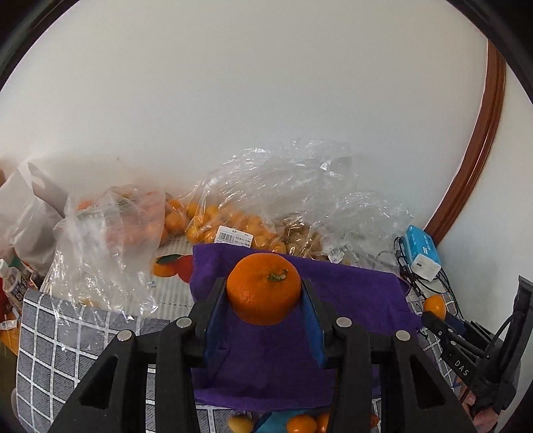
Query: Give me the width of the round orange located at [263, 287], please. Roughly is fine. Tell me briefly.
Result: Somewhere near 38 mm.
